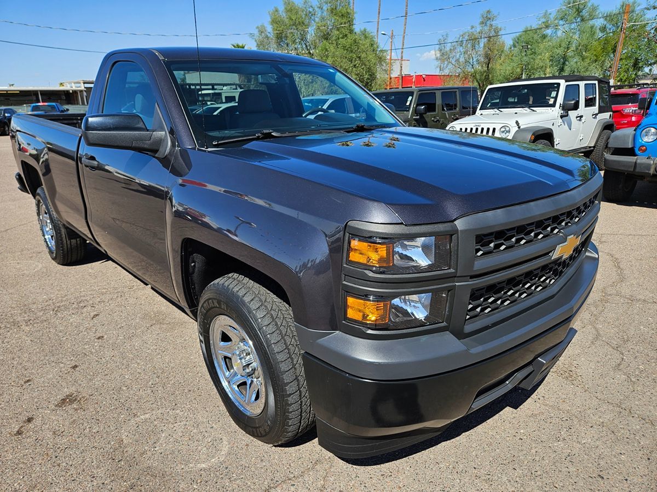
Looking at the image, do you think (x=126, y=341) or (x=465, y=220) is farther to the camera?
(x=126, y=341)

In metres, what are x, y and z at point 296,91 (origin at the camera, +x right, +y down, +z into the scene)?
(-0.23, -1.11, 3.35)

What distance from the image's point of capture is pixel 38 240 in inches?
233

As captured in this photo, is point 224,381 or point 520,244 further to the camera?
point 224,381

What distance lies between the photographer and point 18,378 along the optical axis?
115 inches

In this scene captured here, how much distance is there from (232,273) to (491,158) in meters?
1.34

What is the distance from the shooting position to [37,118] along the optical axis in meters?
4.62

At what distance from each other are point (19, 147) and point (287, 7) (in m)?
43.5

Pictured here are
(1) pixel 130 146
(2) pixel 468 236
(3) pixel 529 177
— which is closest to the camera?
(2) pixel 468 236

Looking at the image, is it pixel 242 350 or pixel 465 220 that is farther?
pixel 242 350

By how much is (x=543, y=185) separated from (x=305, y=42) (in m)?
45.7

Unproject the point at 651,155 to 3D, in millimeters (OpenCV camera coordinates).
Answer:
(4444, -1246, 6445)

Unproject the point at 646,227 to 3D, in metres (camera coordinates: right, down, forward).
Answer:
(4.01, -0.23, 5.92)

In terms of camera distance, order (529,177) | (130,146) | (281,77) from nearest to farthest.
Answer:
(529,177)
(130,146)
(281,77)

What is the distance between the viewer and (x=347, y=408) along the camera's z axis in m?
1.67

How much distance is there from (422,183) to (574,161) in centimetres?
115

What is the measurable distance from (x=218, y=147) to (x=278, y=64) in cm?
117

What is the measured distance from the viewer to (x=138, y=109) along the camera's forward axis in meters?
2.94

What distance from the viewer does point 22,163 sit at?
504cm

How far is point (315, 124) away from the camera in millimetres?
2959

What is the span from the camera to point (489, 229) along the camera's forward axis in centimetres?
165

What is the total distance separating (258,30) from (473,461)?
161 ft

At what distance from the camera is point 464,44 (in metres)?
39.3
